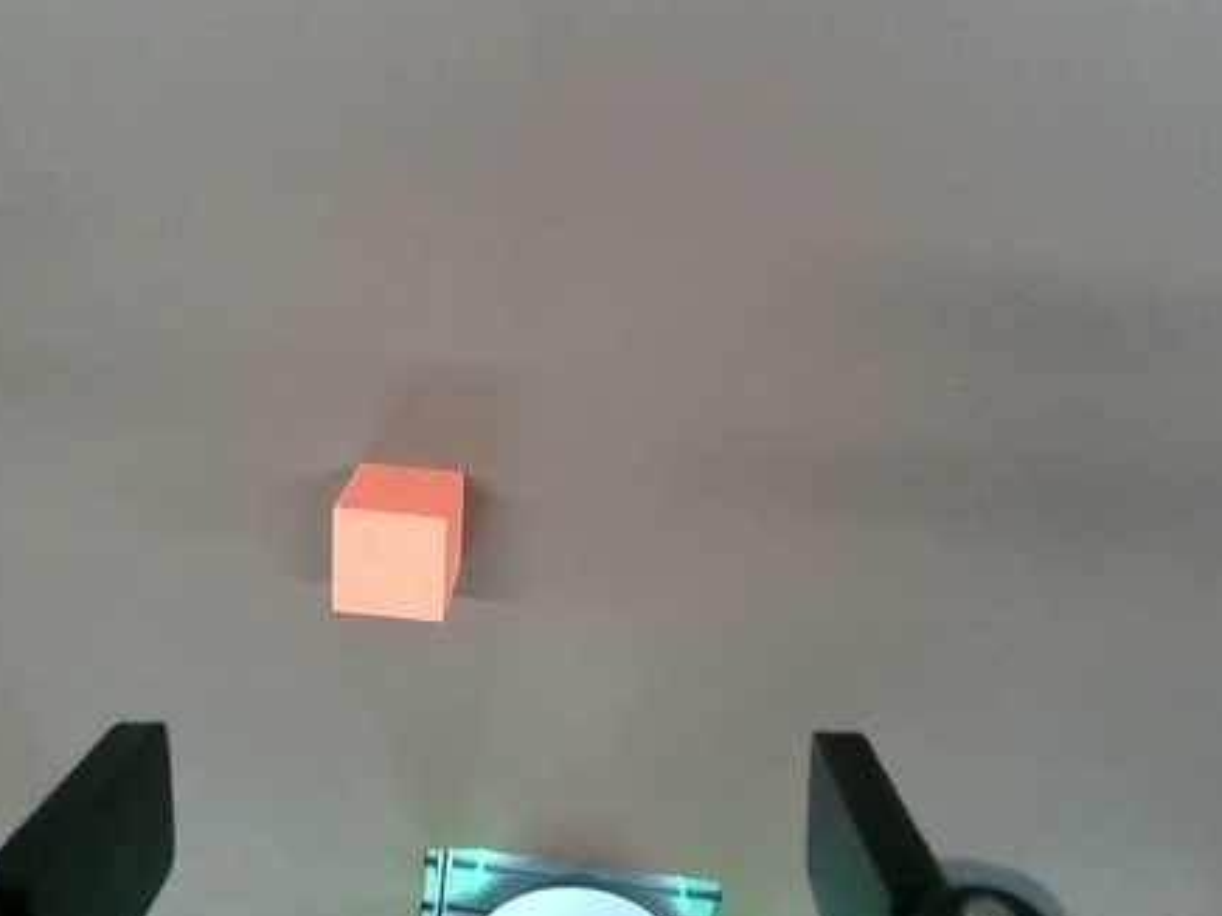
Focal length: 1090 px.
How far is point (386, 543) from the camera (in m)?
0.568
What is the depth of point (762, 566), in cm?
62.4
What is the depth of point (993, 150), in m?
0.543
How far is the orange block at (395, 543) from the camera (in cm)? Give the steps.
Actual span ~ 8.3 cm
Opposite edges: (391, 618), (400, 466)
Span in pixels = sqrt((400 - 391)**2 + (618 - 466)**2) = 152 px
Depth = focal length * actual span / span in pixels = 1090 * 8.3 / 152 = 59.5 cm
